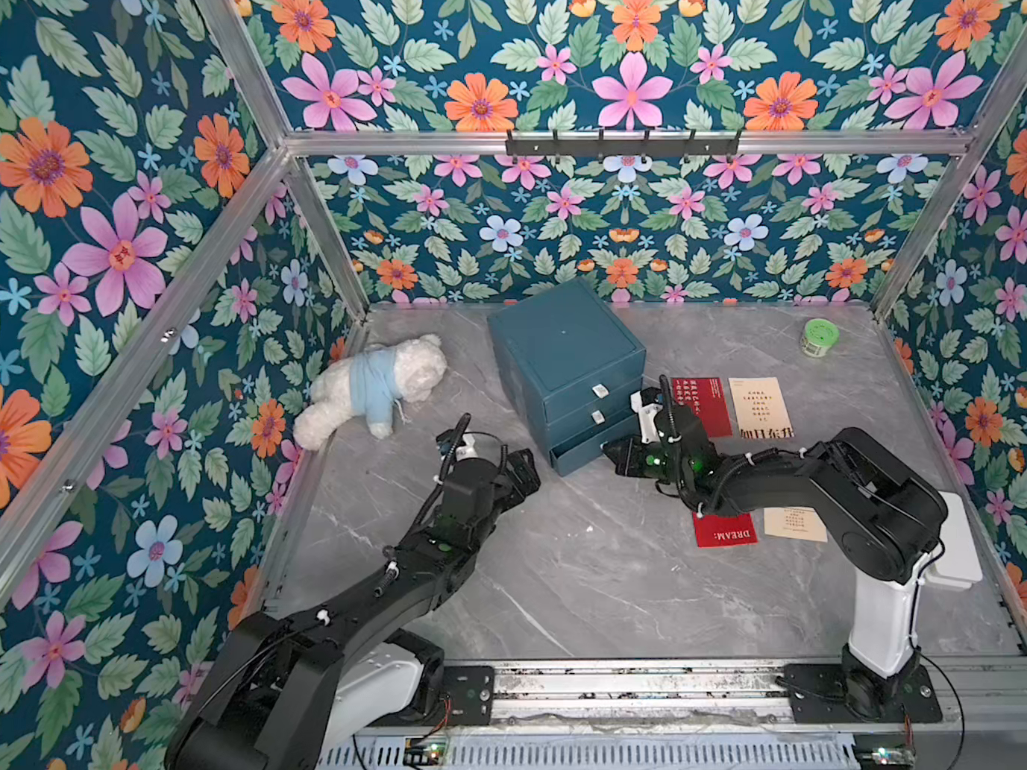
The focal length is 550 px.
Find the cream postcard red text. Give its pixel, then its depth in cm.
(760, 405), 106.0 cm
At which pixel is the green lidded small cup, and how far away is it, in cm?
(820, 334), 111.4 cm
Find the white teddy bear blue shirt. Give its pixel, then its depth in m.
(371, 383), 0.993 m
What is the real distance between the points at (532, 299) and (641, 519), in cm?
41.4
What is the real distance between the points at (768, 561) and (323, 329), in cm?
96.2
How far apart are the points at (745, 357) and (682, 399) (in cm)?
18.1
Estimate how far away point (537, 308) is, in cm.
91.4
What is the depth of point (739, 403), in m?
1.062
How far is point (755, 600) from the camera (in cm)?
83.8
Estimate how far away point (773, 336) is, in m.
1.176
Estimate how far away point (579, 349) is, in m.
0.856
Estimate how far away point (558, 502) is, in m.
0.942
